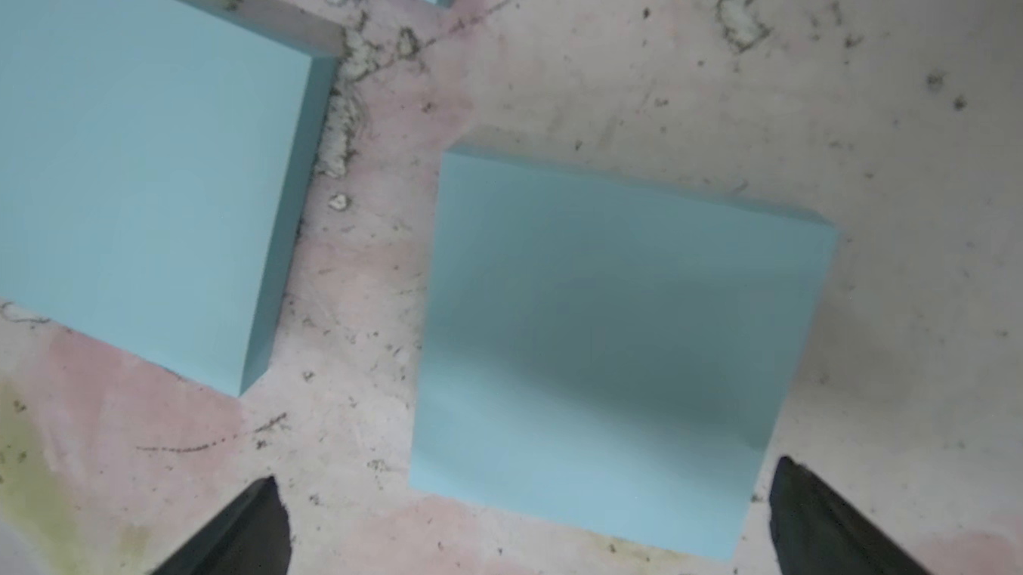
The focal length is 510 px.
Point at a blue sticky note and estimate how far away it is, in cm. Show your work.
Pixel: (620, 304)
Edges: (426, 319), (786, 390)
Span in the image = √((786 − 426)² + (390 − 319)²) = 367 px
Physical span ≈ 7.6 cm
Distance from the camera = focal length × physical span / span in the image = 510 × 7.6 / 367 = 10.6 cm
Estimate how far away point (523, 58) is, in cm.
10.3
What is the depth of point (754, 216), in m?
0.10
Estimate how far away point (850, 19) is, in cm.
9.5
